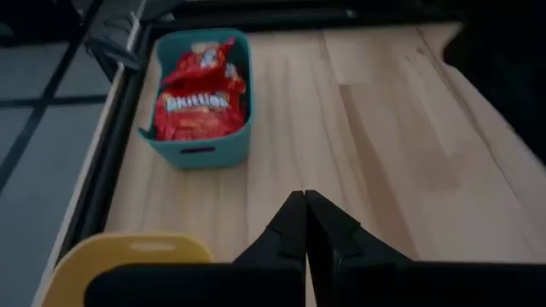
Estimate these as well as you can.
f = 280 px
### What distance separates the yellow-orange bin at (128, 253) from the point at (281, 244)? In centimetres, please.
Around 17.4 cm.

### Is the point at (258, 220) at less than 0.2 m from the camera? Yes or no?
No.

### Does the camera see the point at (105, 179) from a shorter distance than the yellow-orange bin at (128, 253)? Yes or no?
No.

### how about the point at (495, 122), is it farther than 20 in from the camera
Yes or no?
No.

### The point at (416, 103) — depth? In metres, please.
Around 0.324 m.

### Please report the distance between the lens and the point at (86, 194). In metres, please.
Around 0.251 m.

